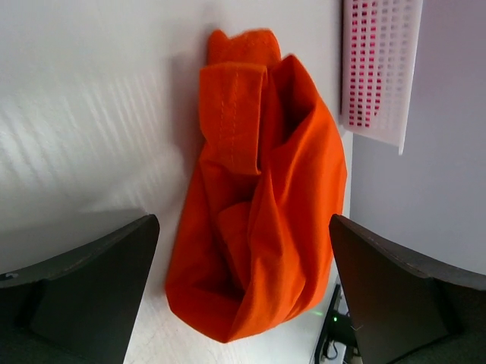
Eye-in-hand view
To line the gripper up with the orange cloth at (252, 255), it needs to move 1.1 cm right.
